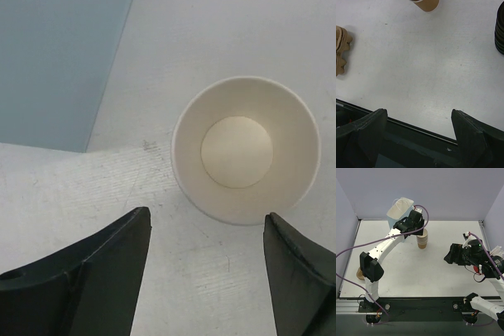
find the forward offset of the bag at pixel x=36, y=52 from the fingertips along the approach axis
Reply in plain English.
Roughly 13.4cm ahead of the tips.
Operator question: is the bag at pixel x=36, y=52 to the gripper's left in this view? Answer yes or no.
yes
